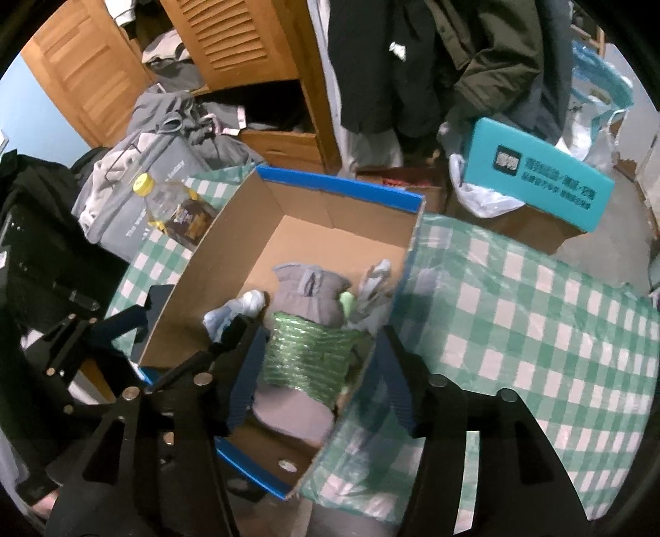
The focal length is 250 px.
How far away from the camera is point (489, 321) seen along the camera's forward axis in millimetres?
266

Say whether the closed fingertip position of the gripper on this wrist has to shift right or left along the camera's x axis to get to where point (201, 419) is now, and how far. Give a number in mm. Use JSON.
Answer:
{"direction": "left", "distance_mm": 36}

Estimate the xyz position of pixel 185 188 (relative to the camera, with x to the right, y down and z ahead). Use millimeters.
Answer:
(-193, -113, 317)

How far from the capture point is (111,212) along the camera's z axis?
0.419m

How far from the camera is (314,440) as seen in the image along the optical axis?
25.2 centimetres

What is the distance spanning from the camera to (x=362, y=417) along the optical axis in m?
0.248

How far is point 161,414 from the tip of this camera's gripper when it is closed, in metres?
0.086

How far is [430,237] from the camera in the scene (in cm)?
32.4

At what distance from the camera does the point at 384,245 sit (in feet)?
1.127

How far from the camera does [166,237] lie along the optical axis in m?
0.477

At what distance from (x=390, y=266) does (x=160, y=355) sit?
294 mm

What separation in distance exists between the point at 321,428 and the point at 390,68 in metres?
0.603

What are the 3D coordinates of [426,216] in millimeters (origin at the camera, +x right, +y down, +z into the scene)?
(153, -72, 337)

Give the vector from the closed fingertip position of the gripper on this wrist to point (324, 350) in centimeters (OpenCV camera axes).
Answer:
(0.4, 4.0, 9.9)

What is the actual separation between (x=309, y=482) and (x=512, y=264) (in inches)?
15.22

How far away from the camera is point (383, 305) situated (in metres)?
0.250

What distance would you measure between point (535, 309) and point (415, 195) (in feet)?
0.792

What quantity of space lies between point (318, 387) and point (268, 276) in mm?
199

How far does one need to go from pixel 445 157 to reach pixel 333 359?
0.767m

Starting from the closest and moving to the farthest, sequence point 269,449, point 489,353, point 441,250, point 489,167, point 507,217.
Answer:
1. point 269,449
2. point 489,353
3. point 441,250
4. point 489,167
5. point 507,217

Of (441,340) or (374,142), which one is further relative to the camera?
(374,142)

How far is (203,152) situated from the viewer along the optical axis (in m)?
0.774

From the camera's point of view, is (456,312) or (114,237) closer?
(456,312)

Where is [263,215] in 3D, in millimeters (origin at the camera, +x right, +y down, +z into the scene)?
(-83, -78, 370)

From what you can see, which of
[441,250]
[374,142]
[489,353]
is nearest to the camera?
[489,353]

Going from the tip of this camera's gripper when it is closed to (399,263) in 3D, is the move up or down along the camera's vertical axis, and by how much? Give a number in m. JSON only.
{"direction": "up", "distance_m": 0.042}
